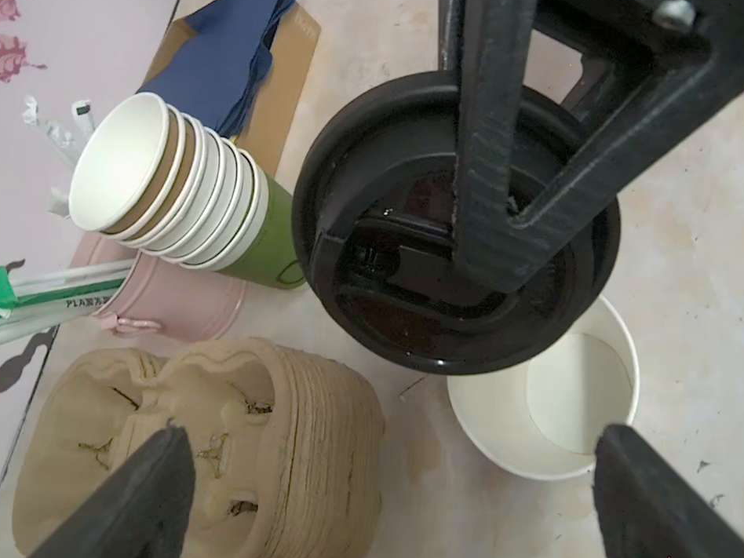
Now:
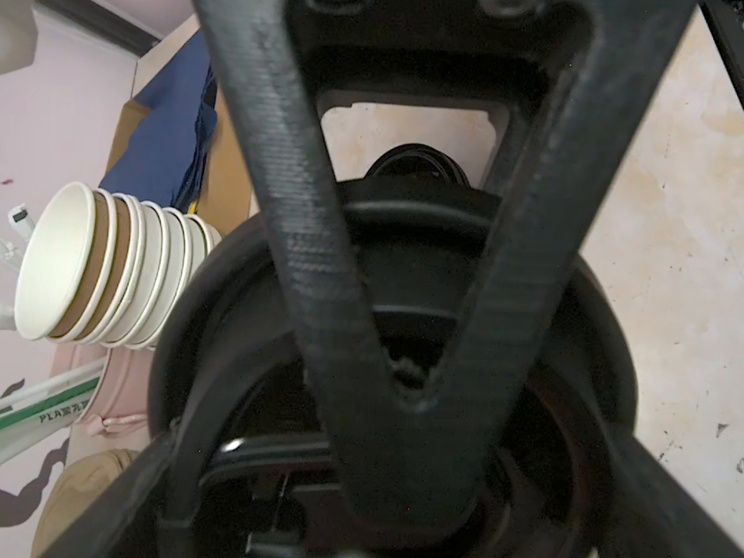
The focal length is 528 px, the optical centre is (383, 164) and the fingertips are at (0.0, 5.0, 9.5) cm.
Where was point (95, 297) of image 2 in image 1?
[155, 205]
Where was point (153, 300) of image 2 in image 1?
[203, 219]
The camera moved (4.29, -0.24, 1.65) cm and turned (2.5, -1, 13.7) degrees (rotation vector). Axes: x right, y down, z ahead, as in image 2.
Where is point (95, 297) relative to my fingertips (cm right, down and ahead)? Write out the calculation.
Same point in image 1: (155, 205)
Lens distortion: small
With the camera's turn undone = (155, 205) rotated by (-2.5, 1, -13.7) degrees = (183, 280)
Disparity in x = 183 - 95 = 88 px
Pixels from centre = 183 - 383 = -200 px
Depth = (focal length · move right - pixels from centre · move ahead) / disparity = (528 · 4.29 - (-200) · 1.65) / 88 = (2265.12 - (-330)) / 88 = 2595.12 / 88 = 29.5 cm
Right of the camera ≈ -16.1 cm
Down from the camera ≈ 7.0 cm
Offset = (right, down, depth) - fingertips = (-16.1, 7.0, 29.5) - (0.0, 5.0, 9.5) = (-16.1, 2.0, 20.0) cm
Between the fingers? no
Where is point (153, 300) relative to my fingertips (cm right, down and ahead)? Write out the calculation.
Same point in image 1: (203, 219)
Lens distortion: small
With the camera's turn undone = (203, 219) rotated by (-2.5, 1, -13.7) degrees = (233, 282)
Disparity in x = 233 - 153 = 80 px
Pixels from centre = 233 - 383 = -150 px
Depth = (focal length · move right - pixels from centre · move ahead) / disparity = (528 · 4.29 - (-150) · 1.65) / 80 = (2265.12 - (-247.5)) / 80 = 2512.62 / 80 = 31.4 cm
Right of the camera ≈ -13.7 cm
Down from the camera ≈ 7.6 cm
Offset = (right, down, depth) - fingertips = (-13.7, 7.6, 31.4) - (0.0, 5.0, 9.5) = (-13.7, 2.6, 21.9) cm
Between the fingers? no
